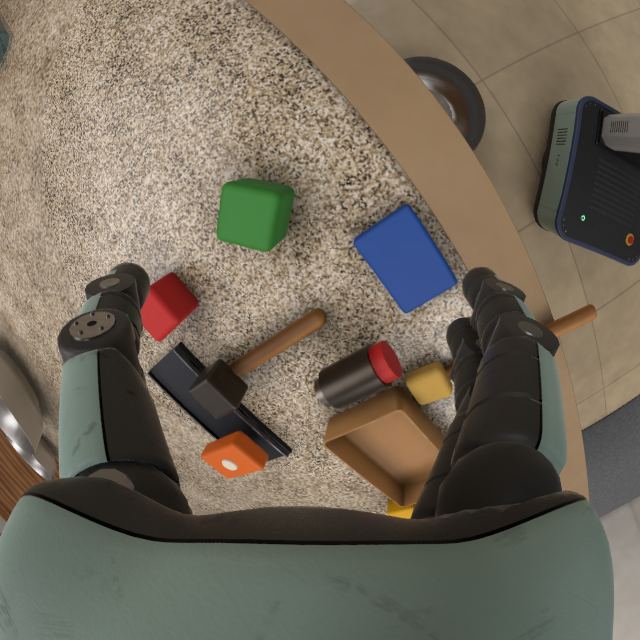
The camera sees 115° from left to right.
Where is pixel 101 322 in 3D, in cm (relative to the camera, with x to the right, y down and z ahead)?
(-6.9, 0.1, 8.4)

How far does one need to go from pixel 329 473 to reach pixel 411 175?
0.50 metres

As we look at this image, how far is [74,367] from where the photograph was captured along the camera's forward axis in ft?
0.22

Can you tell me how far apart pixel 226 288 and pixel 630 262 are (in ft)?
4.62

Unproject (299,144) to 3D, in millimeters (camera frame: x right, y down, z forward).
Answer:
(-21, -177, 286)

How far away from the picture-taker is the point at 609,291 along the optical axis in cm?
110.5

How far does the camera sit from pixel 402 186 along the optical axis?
289 mm

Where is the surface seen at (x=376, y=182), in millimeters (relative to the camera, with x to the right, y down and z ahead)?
(56, -137, 292)

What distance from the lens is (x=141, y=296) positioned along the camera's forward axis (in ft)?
0.43

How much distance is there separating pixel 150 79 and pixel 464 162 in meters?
0.37

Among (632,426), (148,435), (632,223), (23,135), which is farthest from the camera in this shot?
(632,426)

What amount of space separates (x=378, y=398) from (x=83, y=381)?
38.1 centimetres

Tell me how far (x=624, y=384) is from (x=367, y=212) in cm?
217.5

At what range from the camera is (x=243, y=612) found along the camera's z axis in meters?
0.02

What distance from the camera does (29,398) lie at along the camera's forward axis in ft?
1.99

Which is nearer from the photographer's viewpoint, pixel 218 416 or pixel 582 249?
pixel 218 416

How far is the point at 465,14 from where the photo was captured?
0.72 metres

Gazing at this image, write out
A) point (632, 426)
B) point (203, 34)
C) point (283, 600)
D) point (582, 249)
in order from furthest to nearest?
point (632, 426), point (582, 249), point (203, 34), point (283, 600)

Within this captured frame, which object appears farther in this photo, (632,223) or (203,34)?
(632,223)

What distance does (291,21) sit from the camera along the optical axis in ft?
0.69

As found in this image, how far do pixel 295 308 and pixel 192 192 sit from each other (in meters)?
0.19

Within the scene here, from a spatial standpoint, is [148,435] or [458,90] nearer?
[148,435]

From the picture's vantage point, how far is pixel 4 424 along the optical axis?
68.4cm
